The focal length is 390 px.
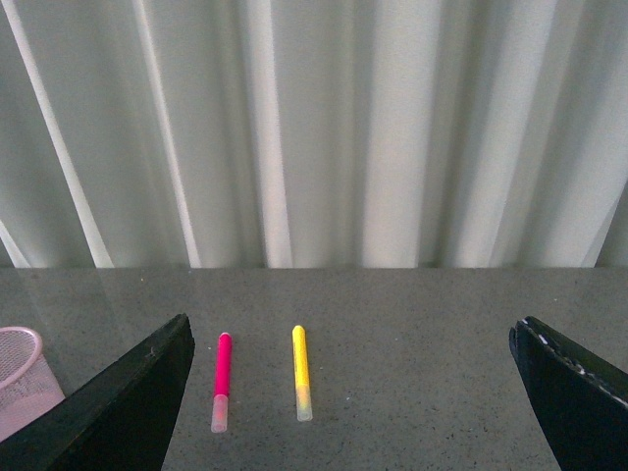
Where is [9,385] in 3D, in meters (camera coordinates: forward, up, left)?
(0.324, -0.121, 0.256)

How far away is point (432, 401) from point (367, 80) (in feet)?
1.328

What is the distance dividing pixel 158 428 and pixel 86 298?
59.2 centimetres

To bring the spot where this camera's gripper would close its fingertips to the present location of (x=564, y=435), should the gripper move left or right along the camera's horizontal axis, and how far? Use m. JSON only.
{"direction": "right", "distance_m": 0.045}

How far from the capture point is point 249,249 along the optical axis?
27.17 inches

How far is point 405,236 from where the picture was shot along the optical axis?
62.0 cm

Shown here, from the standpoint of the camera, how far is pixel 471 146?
56.6 centimetres

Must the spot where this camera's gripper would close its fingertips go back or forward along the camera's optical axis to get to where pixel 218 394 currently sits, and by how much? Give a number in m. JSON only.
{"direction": "forward", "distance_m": 0.316}

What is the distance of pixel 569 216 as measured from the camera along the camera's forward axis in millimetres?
602

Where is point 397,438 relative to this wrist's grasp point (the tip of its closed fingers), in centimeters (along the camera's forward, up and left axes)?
(28.0, -17.2, -7.3)

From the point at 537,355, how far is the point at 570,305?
56.3 cm

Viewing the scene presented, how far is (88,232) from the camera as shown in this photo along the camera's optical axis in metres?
0.614

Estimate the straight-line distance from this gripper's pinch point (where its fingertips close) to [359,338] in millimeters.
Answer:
416

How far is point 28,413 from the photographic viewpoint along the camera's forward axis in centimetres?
36.5

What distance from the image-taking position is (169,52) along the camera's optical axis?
1.601 feet

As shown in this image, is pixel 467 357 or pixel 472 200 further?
pixel 472 200

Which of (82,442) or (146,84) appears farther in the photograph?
(146,84)

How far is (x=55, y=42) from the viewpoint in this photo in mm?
479

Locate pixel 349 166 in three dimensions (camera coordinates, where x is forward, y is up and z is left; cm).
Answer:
(60.3, 11.4, -5.4)

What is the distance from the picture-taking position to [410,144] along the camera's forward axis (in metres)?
0.536

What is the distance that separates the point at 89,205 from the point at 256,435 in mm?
425

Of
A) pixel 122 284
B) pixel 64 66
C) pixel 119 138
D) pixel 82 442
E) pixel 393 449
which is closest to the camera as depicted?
pixel 82 442

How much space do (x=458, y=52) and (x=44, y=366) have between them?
60.3cm

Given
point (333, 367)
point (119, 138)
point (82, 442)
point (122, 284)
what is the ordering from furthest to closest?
1. point (122, 284)
2. point (119, 138)
3. point (333, 367)
4. point (82, 442)

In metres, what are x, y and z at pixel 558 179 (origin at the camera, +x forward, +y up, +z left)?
(0.598, 0.094, -0.376)

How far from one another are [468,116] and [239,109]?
33.0cm

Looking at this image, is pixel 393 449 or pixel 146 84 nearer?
pixel 393 449
